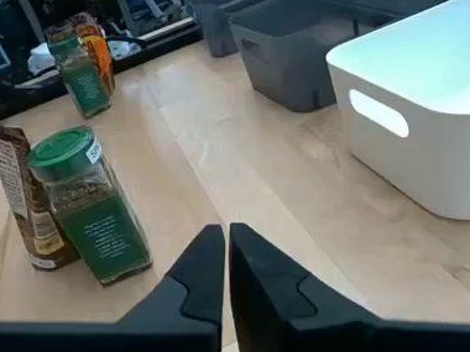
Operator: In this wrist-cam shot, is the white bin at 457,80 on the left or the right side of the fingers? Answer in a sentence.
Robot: The white bin at 457,80 is positioned to the gripper's right.
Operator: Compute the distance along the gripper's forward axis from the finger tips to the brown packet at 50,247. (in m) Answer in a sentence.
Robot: Along the gripper's pointing direction, the brown packet at 50,247 lies ahead of the fingertips by 0.172 metres.
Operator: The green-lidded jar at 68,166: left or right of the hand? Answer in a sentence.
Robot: To bring the tool in line with the green-lidded jar at 68,166, nudge it left.
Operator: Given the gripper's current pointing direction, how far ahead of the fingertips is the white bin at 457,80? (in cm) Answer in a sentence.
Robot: The approach-axis offset between the TCP and the white bin at 457,80 is 25.0 centimetres.
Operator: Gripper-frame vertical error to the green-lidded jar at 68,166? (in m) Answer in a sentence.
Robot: In the gripper's frame, the vertical correction needed to align with the green-lidded jar at 68,166 is 0.025 metres down.
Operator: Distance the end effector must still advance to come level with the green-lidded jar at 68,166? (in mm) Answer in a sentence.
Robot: Along the gripper's pointing direction, the green-lidded jar at 68,166 lies ahead of the fingertips by 125 millimetres.
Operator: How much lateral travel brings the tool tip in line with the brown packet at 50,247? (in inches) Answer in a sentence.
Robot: The horizontal offset in the image from the tool tip to the brown packet at 50,247 is 4.5 inches to the left.
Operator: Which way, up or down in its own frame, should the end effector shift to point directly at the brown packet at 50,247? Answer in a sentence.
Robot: To aim directly at the brown packet at 50,247, the end effector must shift, in its own frame, down.
